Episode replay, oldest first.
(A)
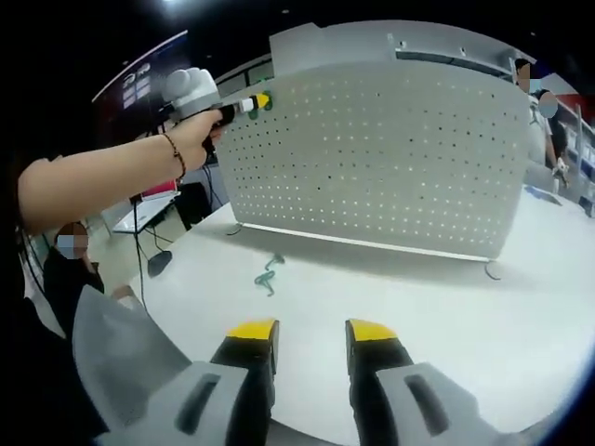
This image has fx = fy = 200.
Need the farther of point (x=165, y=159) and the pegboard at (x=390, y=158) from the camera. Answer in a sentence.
In this photo, of point (x=165, y=159) and the pegboard at (x=390, y=158), the more distant one is the pegboard at (x=390, y=158).
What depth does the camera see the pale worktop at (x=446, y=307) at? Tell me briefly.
The pale worktop at (x=446, y=307) sits 249 mm from the camera.
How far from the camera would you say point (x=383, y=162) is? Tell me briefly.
The camera is separated from point (x=383, y=162) by 312 mm.
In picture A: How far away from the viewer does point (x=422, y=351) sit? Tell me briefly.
From the lens, point (x=422, y=351) is about 201 mm away.
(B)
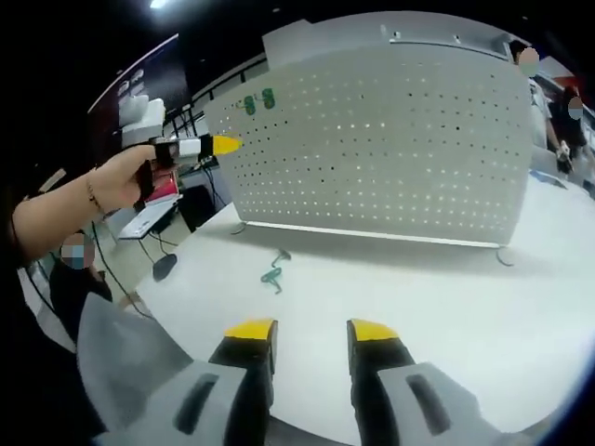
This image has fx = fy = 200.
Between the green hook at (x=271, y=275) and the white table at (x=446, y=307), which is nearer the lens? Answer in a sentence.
Between the white table at (x=446, y=307) and the green hook at (x=271, y=275), the one that comes first in depth is the white table.
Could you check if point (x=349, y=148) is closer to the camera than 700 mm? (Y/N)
Y
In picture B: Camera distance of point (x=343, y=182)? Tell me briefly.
From the lens, point (x=343, y=182) is about 367 mm away.
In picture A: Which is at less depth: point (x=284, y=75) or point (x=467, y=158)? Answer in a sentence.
Weighing point (x=284, y=75) against point (x=467, y=158) for camera distance, the nearer is point (x=467, y=158).
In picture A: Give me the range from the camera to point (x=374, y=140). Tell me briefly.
The distance from the camera to point (x=374, y=140) is 298 mm.
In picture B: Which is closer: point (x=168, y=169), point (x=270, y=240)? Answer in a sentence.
Measured from the camera, the closer of point (x=168, y=169) and point (x=270, y=240) is point (x=168, y=169).
